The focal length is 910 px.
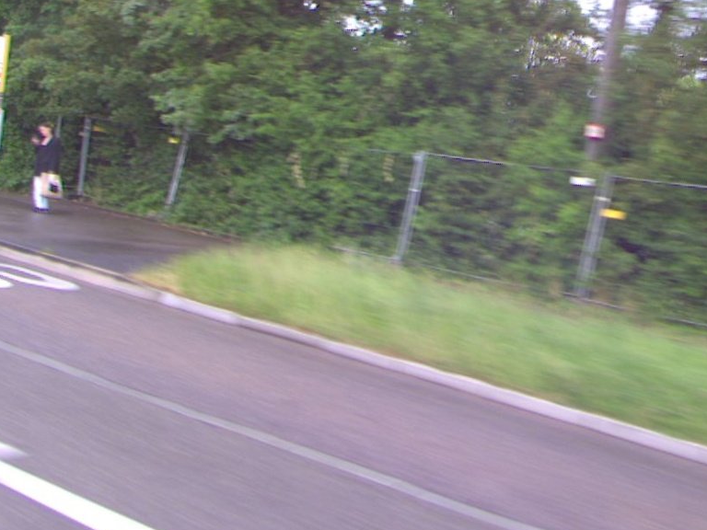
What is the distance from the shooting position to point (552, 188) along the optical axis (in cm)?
1404

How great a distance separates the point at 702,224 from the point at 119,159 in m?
14.7

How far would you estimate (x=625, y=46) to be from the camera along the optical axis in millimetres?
12451

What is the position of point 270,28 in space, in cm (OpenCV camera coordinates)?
(-157, -442, 1784)

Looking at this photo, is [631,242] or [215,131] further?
[215,131]

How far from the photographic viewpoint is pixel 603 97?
538 inches

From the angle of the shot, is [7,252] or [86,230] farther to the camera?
[86,230]

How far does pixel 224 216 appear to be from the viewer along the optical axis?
19.1 metres

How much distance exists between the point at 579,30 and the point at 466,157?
3.64m

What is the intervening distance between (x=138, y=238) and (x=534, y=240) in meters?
6.91

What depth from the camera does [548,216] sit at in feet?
45.0

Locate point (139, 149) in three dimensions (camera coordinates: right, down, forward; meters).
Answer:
(-4.90, -2.63, 22.06)

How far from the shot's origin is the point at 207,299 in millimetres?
10509

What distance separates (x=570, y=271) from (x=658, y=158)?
2035 millimetres

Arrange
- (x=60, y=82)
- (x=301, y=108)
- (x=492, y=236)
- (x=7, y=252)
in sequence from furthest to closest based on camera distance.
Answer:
1. (x=60, y=82)
2. (x=492, y=236)
3. (x=301, y=108)
4. (x=7, y=252)

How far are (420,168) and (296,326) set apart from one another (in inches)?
262

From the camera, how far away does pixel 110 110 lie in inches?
920

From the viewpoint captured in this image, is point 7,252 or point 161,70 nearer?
point 7,252

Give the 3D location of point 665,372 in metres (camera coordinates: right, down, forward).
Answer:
(2.56, 0.86, 7.27)

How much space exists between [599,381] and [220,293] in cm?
482

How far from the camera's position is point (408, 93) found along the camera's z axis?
1862 centimetres

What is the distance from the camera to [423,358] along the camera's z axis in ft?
27.3

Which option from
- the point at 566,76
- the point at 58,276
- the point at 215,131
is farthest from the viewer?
the point at 215,131
